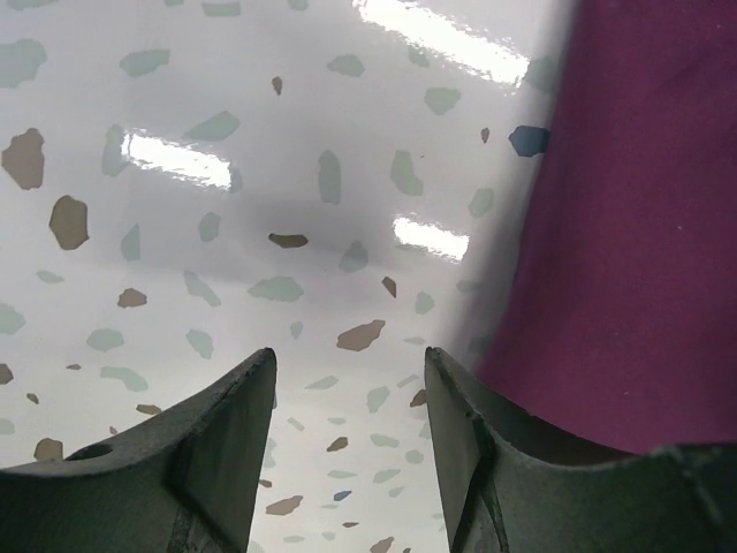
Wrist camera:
Looking through the camera, the spot at pixel (278, 272) is about 173 mm away.
Measured in 3D, the distance from the spot at pixel (114, 195) to the spot at pixel (289, 29) is 80 mm.
Depth comparison of the spot at pixel (289, 29) and the spot at pixel (153, 217): the farther is the spot at pixel (153, 217).
